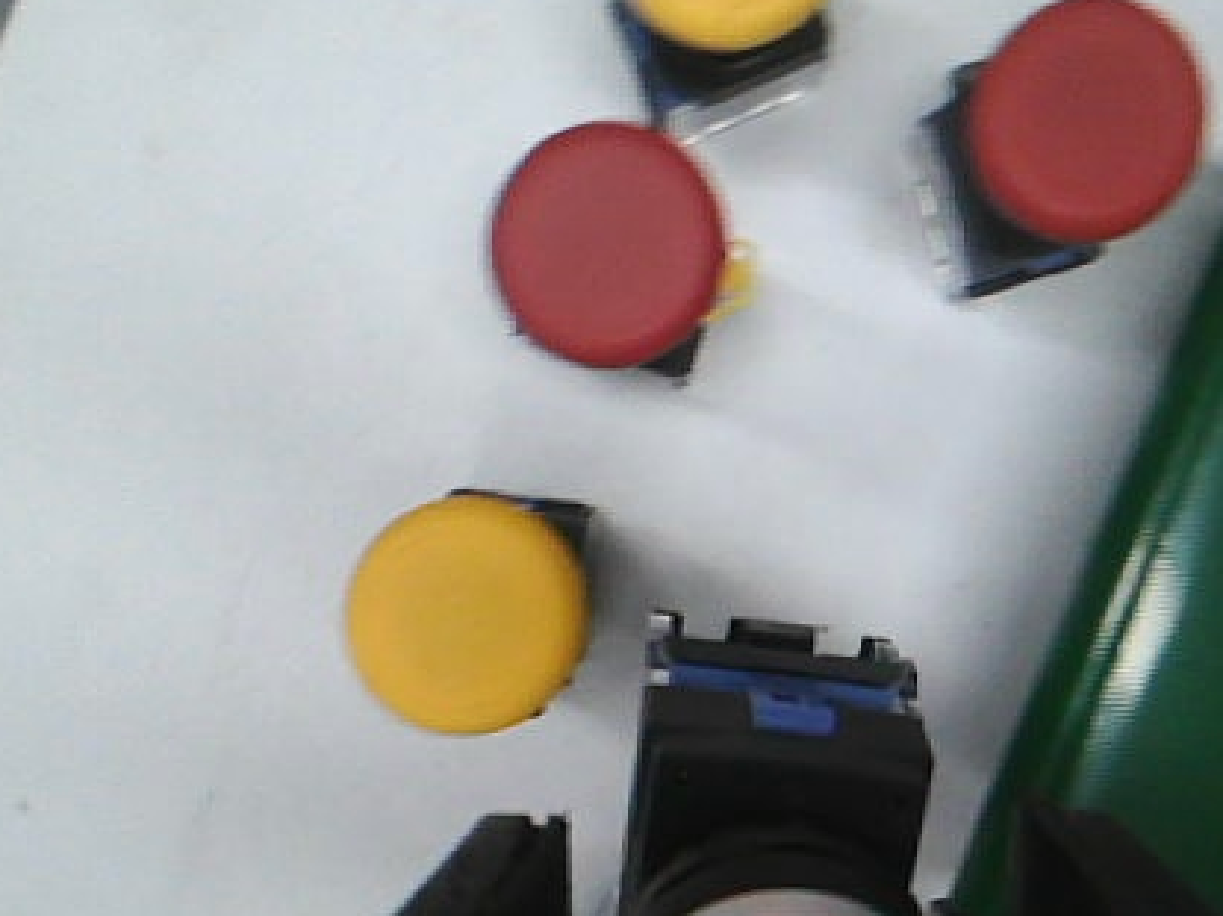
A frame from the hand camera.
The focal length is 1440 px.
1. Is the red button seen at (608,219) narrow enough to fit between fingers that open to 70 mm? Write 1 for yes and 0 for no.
1
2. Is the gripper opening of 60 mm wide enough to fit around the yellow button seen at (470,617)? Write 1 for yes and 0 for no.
1
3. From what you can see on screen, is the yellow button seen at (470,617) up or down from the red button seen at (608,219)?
Down.
